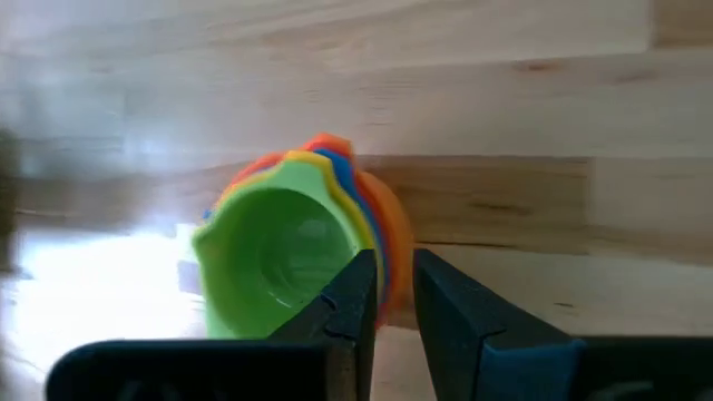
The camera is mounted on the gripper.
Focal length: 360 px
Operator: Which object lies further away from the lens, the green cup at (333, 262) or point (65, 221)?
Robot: point (65, 221)
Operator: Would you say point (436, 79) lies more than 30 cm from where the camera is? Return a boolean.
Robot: false
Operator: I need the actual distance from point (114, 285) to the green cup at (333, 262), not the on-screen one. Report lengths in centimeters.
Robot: roughly 18.8 cm
